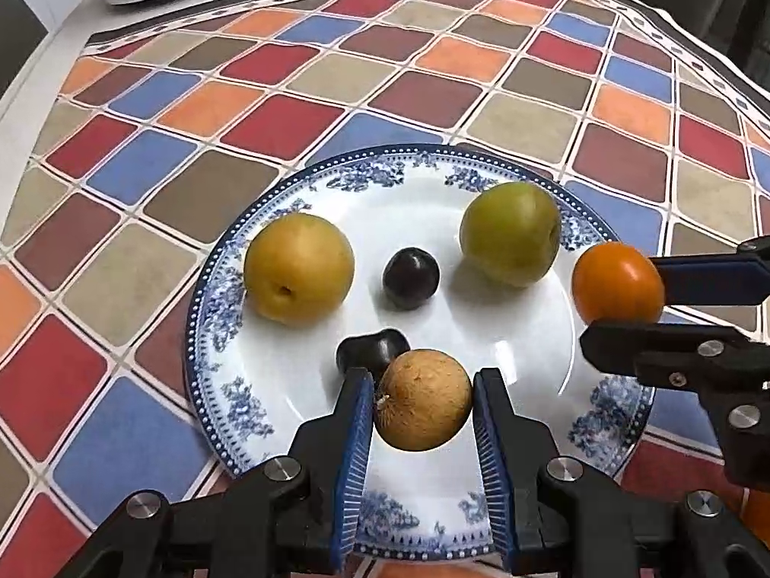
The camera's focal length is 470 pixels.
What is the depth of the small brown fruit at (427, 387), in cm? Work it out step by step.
Actual span ≈ 2.6 cm
Opposite edges: (411, 450), (437, 351)
Span in pixels = √((437 - 411)² + (450 - 351)²) = 102 px
Distance = focal length × actual span / span in pixels = 470 × 2.6 / 102 = 12.0 cm
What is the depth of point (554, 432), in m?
0.18
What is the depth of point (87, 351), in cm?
19.4
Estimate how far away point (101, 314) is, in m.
0.21
